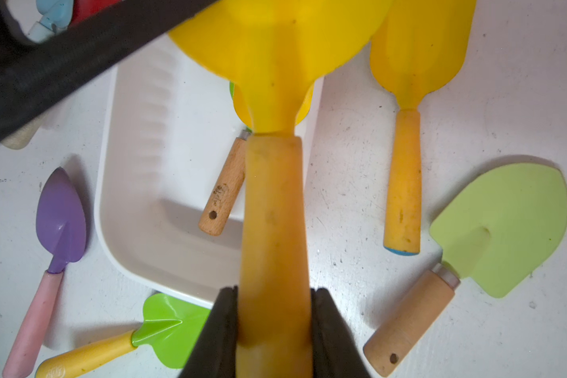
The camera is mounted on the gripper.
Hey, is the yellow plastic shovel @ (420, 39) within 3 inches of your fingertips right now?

no

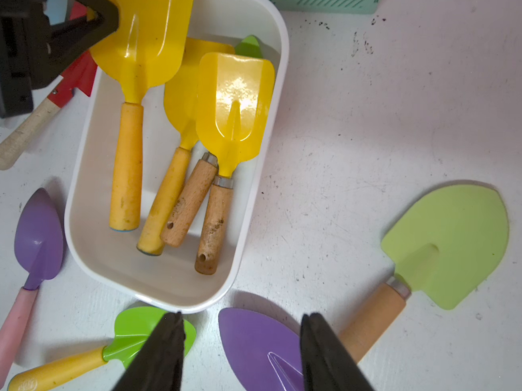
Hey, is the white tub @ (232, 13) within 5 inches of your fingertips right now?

no

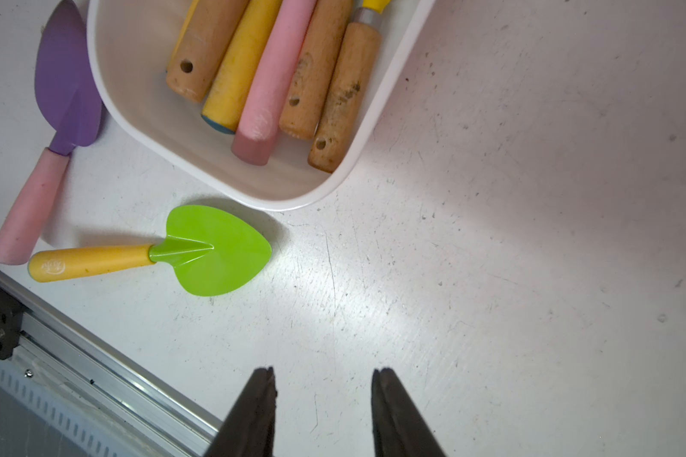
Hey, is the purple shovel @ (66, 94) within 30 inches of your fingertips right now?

yes

